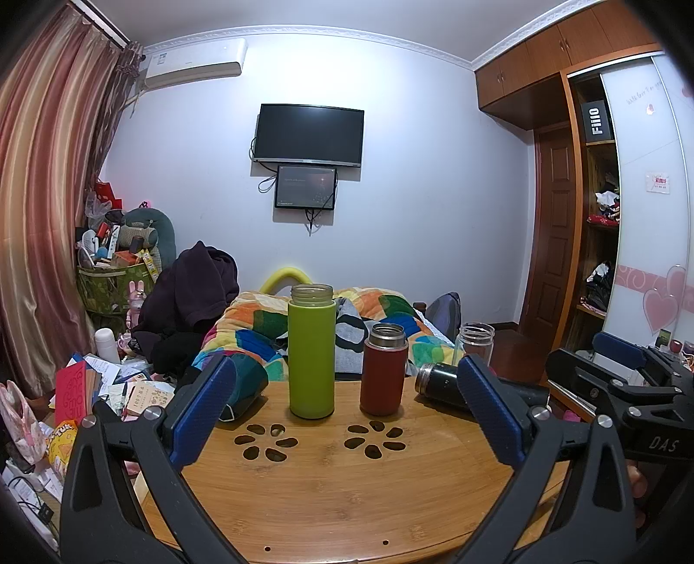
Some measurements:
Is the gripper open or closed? Open
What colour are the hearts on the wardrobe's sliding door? Pink
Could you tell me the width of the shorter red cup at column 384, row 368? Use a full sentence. The real-world width of the shorter red cup at column 384, row 368 is close to 0.060 metres.
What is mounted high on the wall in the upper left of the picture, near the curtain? It is a white air conditioner.
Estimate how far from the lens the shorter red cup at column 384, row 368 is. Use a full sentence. Along the camera's viewing axis, the shorter red cup at column 384, row 368 is 0.333 metres out.
